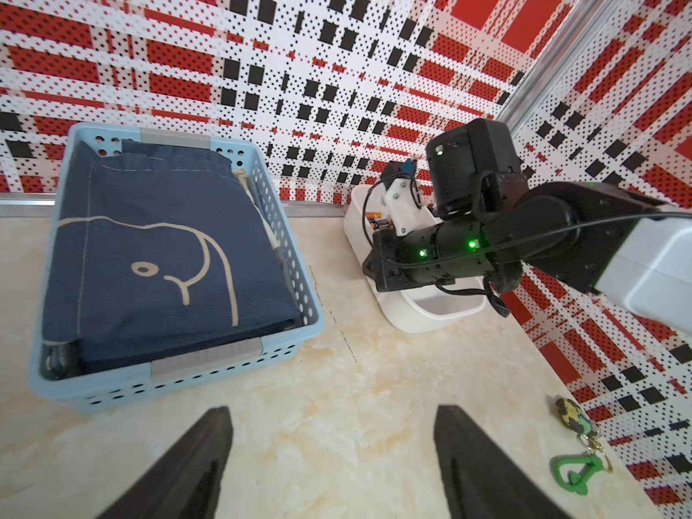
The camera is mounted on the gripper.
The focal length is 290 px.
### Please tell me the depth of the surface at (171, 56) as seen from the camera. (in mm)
I'd estimate 321 mm.

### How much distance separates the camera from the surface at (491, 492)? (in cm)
Around 6.7 cm.

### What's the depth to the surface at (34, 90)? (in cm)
Depth: 29.2 cm.

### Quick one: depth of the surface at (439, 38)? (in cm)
I'd say 43.3 cm.

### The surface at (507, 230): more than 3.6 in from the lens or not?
Yes

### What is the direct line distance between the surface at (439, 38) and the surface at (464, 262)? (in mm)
Estimated: 349 mm.

